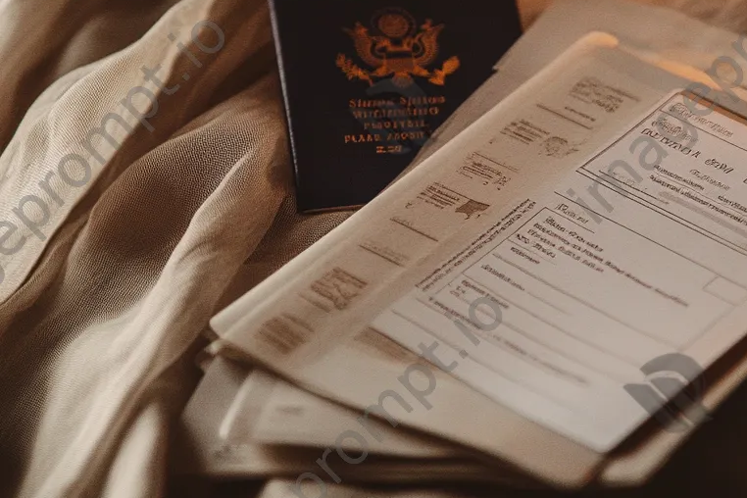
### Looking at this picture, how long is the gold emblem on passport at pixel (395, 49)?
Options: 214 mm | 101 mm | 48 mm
48 mm

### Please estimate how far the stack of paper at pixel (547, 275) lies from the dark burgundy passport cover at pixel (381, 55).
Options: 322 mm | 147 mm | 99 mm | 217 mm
147 mm

